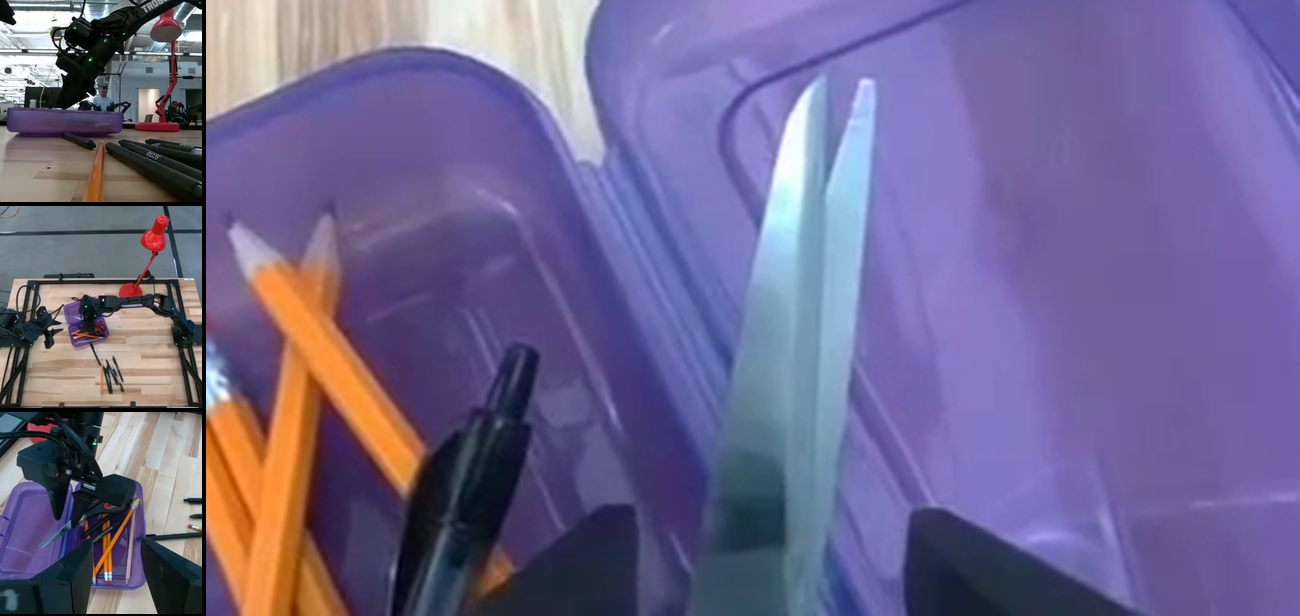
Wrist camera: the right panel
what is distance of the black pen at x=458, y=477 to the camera ~14.6 centimetres.
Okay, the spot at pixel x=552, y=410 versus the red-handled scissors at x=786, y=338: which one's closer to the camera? The red-handled scissors at x=786, y=338.
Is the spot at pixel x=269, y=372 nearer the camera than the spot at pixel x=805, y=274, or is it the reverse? The spot at pixel x=805, y=274.
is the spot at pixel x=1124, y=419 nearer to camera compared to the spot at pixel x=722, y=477 Nope.
